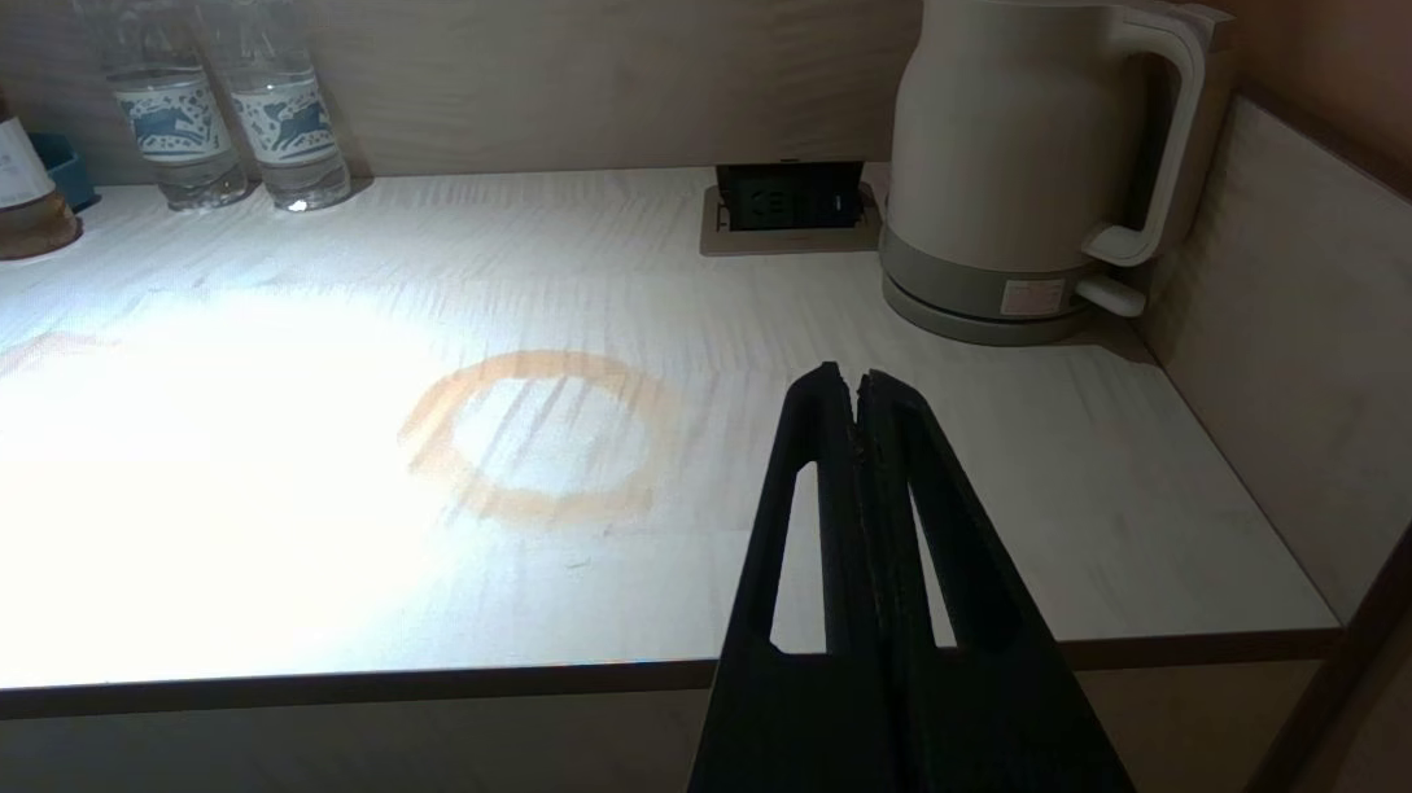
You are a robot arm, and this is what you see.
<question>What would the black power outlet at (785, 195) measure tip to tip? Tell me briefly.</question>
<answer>Looks like 4.1 inches.</answer>
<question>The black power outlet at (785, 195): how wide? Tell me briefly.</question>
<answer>Roughly 2.0 inches.</answer>
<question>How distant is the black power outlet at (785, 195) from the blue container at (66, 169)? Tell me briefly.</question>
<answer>~22.7 inches</answer>
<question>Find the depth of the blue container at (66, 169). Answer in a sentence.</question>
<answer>Its depth is about 26.2 inches.</answer>
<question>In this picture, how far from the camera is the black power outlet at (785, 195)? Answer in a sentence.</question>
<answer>Its depth is about 25.0 inches.</answer>
